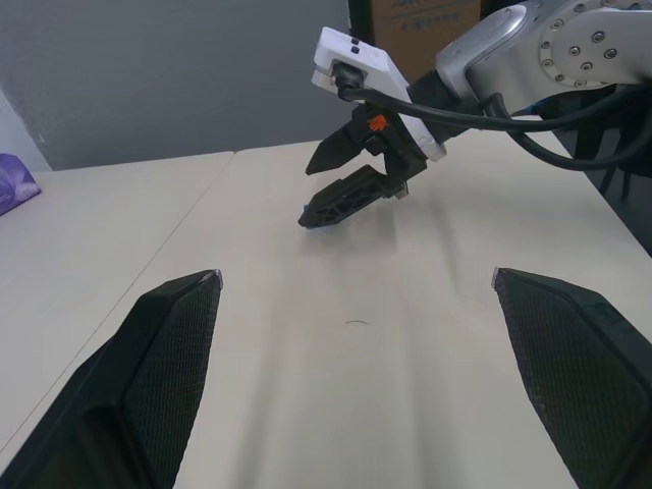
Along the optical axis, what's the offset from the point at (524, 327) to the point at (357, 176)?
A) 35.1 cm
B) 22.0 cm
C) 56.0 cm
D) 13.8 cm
B

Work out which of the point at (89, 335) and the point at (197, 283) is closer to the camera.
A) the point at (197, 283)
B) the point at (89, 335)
A

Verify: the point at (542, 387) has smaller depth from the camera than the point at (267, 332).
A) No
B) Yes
B

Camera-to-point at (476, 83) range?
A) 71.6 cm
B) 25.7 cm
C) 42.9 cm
B

